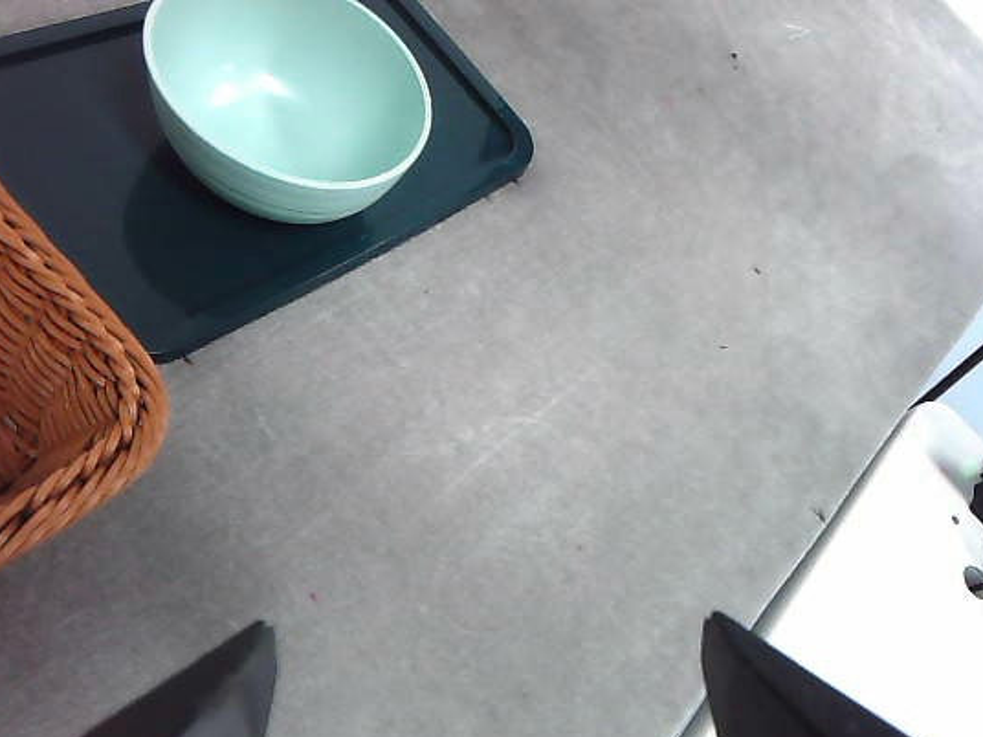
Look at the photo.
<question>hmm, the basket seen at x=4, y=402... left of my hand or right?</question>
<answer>Left.</answer>
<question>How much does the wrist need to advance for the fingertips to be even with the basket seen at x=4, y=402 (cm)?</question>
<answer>Roughly 17.6 cm.</answer>
